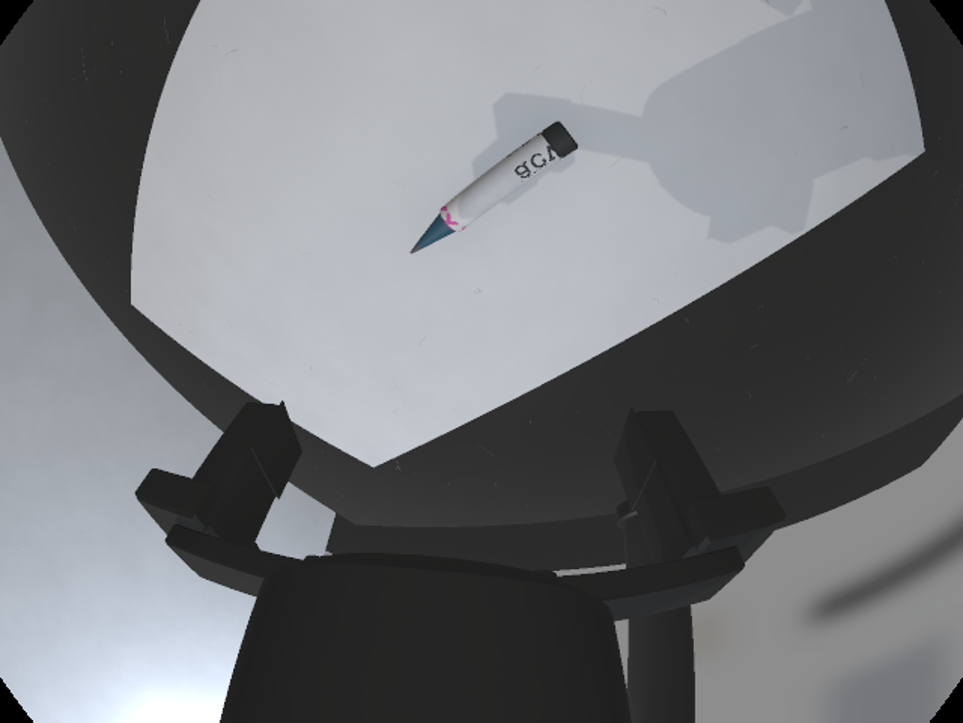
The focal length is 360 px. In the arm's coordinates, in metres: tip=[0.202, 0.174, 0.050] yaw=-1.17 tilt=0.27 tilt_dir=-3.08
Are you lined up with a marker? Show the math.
Marker: pixel (500, 183)
Where the gripper would land: (487, 245)
Gap right in the image ≈ 0.006 m
Gap up in the image ≈ 0.039 m
Image right, in the arm's axes = (cos(yaw), sin(yaw)) = (cos(-1.17), sin(-1.17)) = (0.390, -0.921)
Image up, in the arm's axes = (-sin(yaw), cos(yaw)) = (0.921, 0.390)
Move = gap right × image right + gap up × image up = 0.006 × (0.390, -0.921) + 0.039 × (0.921, 0.390) = (0.038, 0.010) m
New position = tip + move = (0.202, 0.174) + (0.038, 0.010) = (0.240, 0.184) m
Distance to move = √(0.038² + 0.010²) = 0.039 m
Lined up (within 0.02 m)? 0.039 ≥ 0.02, so no
